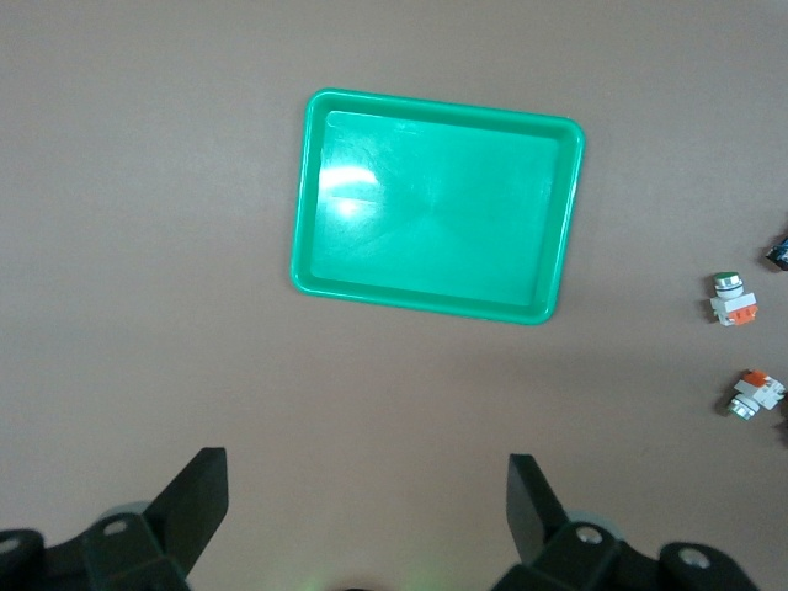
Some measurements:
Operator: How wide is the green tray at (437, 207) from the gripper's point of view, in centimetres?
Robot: About 33.6 centimetres across.
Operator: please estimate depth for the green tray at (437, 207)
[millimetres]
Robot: 607 millimetres, roughly.
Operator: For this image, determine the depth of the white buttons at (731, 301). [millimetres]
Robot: Roughly 585 millimetres.
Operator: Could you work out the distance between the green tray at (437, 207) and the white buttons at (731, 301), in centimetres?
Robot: Best guess: 38.2 centimetres.
